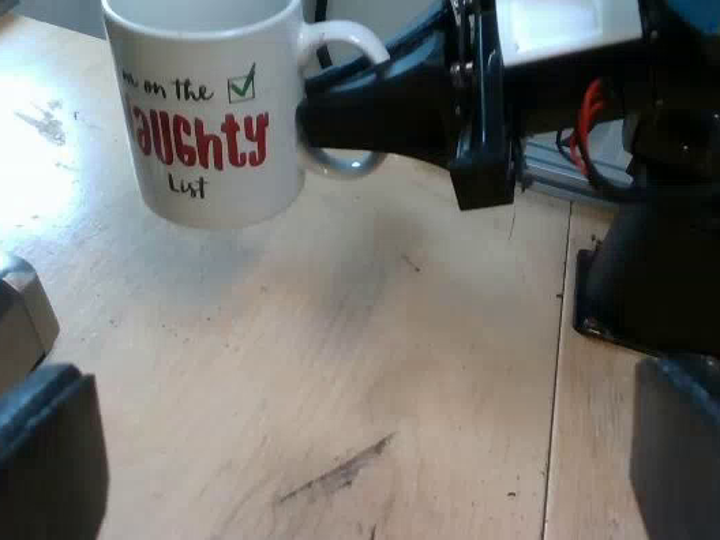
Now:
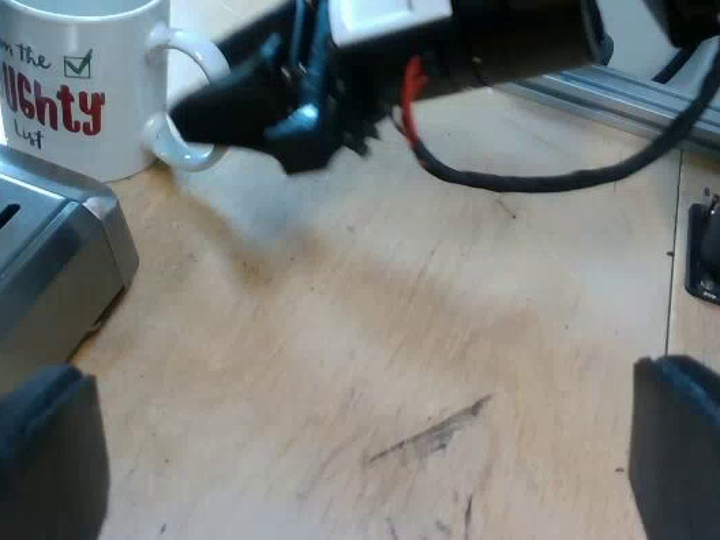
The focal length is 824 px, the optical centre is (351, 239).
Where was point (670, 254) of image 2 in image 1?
[559, 296]
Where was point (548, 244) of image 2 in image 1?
[448, 293]
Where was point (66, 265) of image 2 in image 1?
out of view
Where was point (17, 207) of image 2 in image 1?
out of view
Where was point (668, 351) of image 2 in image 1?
[557, 384]
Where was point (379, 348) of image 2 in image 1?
[290, 397]
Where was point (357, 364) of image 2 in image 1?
[269, 413]
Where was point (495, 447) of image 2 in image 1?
[397, 481]
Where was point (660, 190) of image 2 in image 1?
[551, 238]
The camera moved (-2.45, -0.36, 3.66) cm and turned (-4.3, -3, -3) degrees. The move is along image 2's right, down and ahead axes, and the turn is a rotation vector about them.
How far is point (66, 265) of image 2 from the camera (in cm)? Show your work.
Same point in image 1: out of view, so can't triangulate
Depth ≈ 31.2 cm
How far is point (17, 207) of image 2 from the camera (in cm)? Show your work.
Same point in image 1: out of view, so can't triangulate
Depth ≈ 32.0 cm
